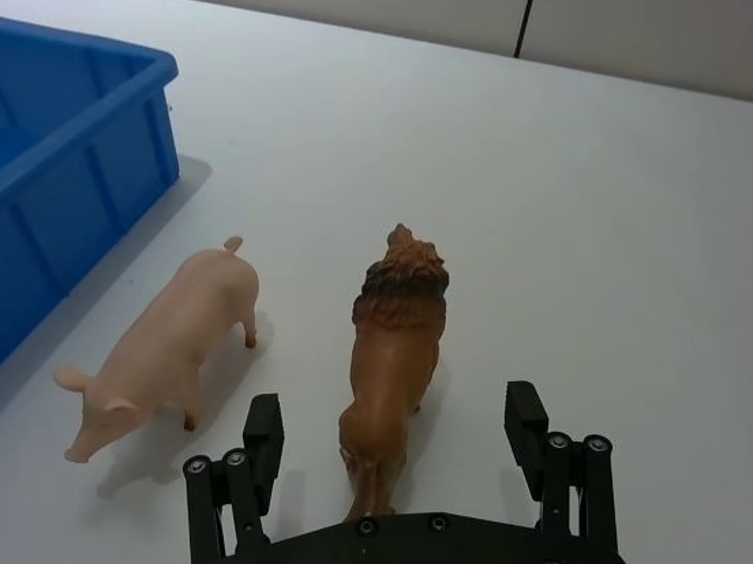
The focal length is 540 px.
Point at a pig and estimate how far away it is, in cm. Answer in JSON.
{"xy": [178, 349], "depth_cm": 18.6}
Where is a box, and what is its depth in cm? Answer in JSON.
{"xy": [68, 143], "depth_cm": 22.0}
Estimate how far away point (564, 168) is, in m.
0.358
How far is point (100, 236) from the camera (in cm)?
26.1
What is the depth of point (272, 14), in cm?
50.6
